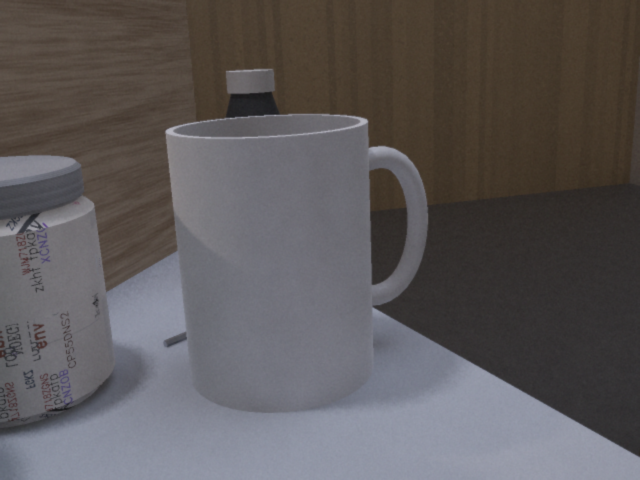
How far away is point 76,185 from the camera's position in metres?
0.29

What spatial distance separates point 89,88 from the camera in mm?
411

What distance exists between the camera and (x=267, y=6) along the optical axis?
12.603 ft

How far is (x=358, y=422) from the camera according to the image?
0.27m

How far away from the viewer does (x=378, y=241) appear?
3658mm

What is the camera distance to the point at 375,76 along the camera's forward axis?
13.492ft

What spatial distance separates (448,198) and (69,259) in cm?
428.5

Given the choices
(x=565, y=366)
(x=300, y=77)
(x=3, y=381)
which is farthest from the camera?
(x=300, y=77)

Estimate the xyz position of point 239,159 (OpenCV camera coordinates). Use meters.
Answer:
(-0.030, -0.030, 0.255)

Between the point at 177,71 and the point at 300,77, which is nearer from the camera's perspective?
the point at 177,71

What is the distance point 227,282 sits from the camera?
27.1 centimetres

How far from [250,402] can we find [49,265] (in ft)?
0.32

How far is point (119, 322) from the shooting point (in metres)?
0.39

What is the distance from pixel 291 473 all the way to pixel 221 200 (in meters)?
0.10

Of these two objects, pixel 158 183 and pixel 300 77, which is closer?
pixel 158 183

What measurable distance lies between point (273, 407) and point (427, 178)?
4177mm

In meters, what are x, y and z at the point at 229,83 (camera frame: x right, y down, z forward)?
(-0.056, -0.097, 0.425)
